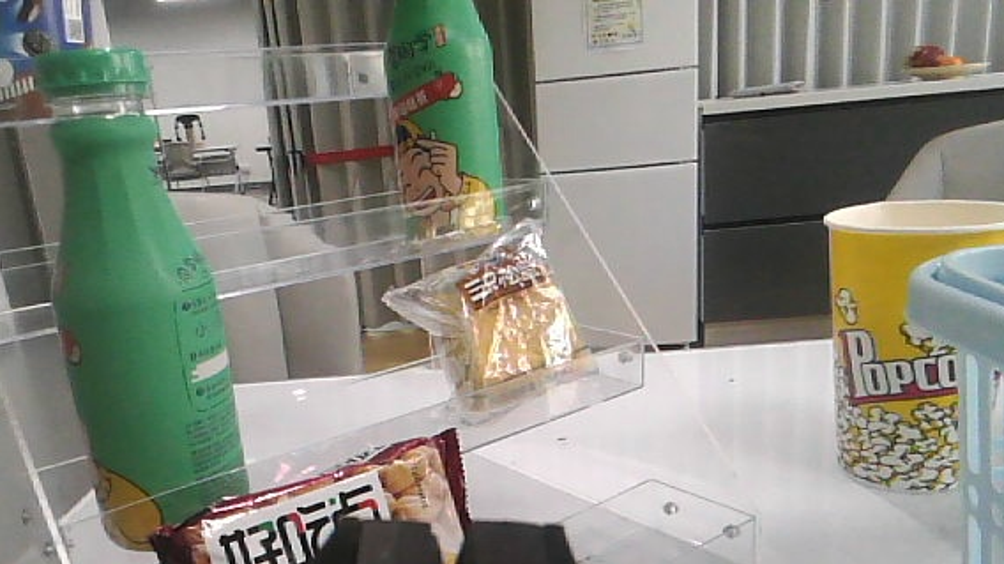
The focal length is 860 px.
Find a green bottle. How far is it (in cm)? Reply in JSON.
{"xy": [140, 335], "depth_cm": 35.0}
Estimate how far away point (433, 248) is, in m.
0.510
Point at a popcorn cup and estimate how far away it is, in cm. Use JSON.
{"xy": [912, 347], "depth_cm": 54.4}
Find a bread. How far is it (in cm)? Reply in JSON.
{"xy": [502, 327], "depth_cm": 49.0}
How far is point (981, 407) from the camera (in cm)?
35.6
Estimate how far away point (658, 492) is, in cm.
61.7
